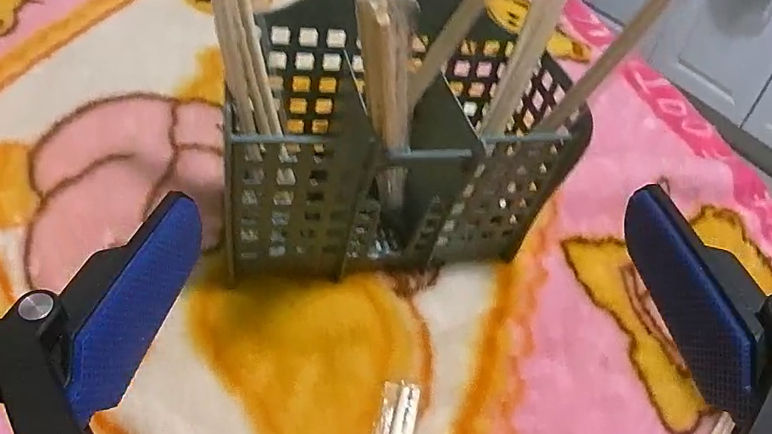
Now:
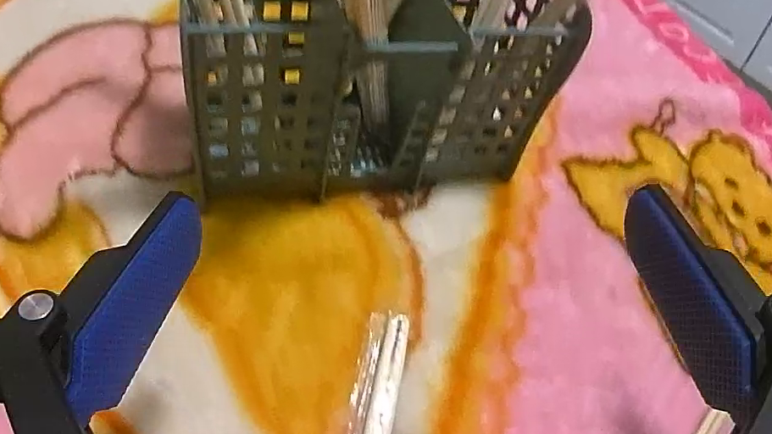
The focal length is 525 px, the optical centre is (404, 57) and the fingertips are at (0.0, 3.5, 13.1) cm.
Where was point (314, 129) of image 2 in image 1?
[337, 221]
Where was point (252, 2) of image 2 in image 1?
[281, 97]
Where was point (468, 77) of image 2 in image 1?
[478, 176]
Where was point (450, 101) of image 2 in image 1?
[461, 196]
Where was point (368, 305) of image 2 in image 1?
[382, 375]
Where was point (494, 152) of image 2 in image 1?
[499, 236]
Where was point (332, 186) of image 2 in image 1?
[351, 266]
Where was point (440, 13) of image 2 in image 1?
[455, 118]
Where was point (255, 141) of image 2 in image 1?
[283, 230]
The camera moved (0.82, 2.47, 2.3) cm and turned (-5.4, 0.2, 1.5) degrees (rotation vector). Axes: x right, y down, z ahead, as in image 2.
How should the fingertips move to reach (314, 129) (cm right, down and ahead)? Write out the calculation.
In image 1: (337, 221)
Lens distortion: too large to triangulate
Estimated depth: about 22.5 cm
Right of the camera = (x - centre x) * depth / focal length = (314 - 404) * 22.5 / 525 = -3.9 cm
Down from the camera = (y - centre y) * depth / focal length = (129 - 57) * 22.5 / 525 = 3.1 cm
From the fingertips = (right, down, depth) - fingertips = (-3.9, 3.1, 22.5) - (0.0, 3.5, 13.1) = (-3.9, -0.4, 9.4) cm
Would the fingertips close on that exact spot? no
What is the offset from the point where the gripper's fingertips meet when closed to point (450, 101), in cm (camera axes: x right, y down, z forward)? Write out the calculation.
In image 1: (461, 196)
Lens distortion: too large to triangulate
Estimated depth: about 23.9 cm
Right of the camera = (x - centre x) * depth / focal length = (450 - 404) * 23.9 / 525 = 2.1 cm
Down from the camera = (y - centre y) * depth / focal length = (101 - 57) * 23.9 / 525 = 2.0 cm
From the fingertips = (right, down, depth) - fingertips = (2.1, 2.0, 23.9) - (0.0, 3.5, 13.1) = (2.1, -1.5, 10.8) cm
Would the fingertips close on that exact spot? no
